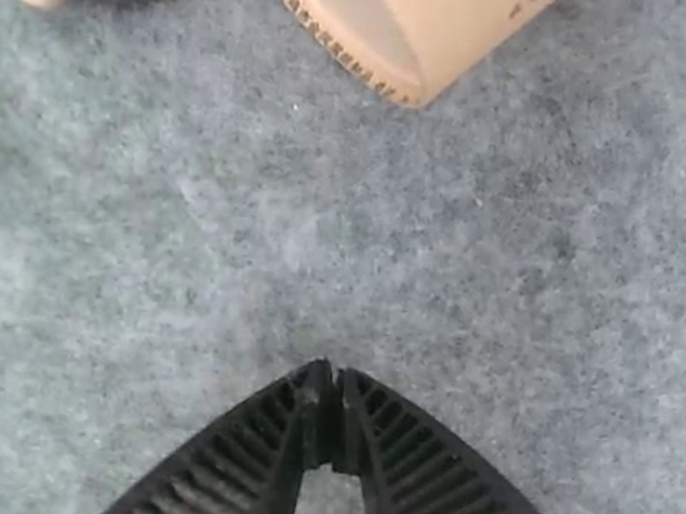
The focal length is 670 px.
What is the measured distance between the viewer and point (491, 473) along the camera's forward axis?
9.6 centimetres

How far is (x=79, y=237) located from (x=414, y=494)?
80 millimetres

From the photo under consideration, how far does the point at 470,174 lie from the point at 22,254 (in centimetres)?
9.0

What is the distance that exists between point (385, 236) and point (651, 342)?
6.4 centimetres

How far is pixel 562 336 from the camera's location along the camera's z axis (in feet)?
0.47

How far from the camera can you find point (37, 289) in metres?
0.13

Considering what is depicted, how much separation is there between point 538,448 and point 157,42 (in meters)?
0.11

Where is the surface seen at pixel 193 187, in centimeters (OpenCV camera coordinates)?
(-2.9, -1.4, 13.5)

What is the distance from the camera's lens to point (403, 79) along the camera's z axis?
130 mm

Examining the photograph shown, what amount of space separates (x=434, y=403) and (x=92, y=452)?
67 millimetres

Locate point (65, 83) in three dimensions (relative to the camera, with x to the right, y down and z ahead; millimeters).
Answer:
(-53, -33, 134)

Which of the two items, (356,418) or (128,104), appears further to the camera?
(128,104)

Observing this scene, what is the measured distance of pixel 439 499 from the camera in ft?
0.30

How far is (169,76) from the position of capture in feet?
0.45

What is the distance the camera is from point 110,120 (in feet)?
0.44

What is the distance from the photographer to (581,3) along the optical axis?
0.491 feet

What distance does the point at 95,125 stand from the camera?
0.439 feet

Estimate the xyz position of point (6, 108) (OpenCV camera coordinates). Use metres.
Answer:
(-0.063, -0.028, 0.132)

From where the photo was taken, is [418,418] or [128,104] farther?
[128,104]

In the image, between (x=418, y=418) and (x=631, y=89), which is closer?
(x=418, y=418)

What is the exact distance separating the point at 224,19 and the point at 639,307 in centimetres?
10.8
